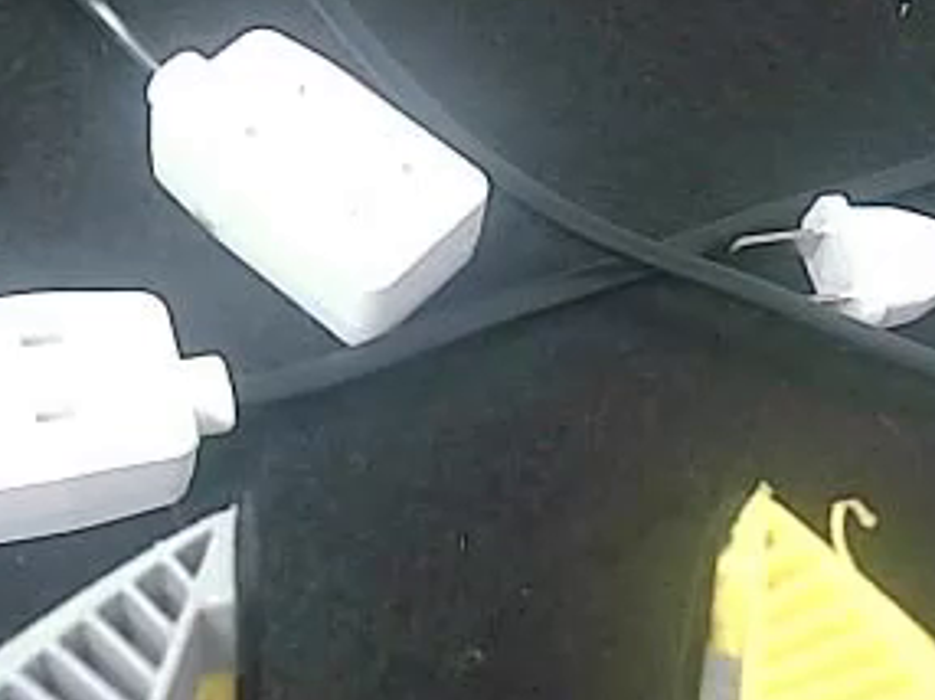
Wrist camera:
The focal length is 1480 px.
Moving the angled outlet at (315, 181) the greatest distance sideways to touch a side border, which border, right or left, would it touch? right
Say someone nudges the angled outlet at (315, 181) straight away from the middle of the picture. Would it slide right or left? left
